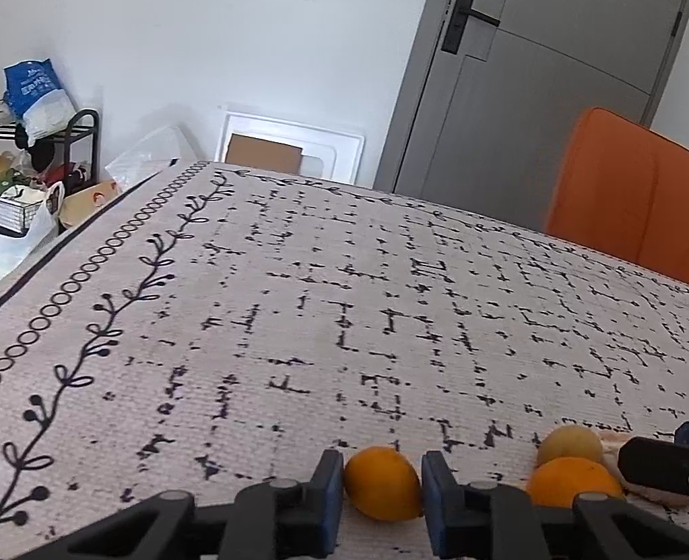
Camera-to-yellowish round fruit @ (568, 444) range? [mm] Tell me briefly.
Around 175 mm.
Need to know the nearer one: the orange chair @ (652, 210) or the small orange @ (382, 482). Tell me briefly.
The small orange is the nearer one.
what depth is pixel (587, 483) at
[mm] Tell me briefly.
143 mm or so.
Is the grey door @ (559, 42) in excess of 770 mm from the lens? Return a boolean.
True
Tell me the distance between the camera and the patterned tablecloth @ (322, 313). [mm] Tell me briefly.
Around 250 mm.
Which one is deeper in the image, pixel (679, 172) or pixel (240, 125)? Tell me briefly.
Pixel (240, 125) is farther.
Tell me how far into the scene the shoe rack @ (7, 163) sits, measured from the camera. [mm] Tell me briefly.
1451 mm.
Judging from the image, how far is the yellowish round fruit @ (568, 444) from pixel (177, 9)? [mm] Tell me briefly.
Around 1695 mm, point to point.
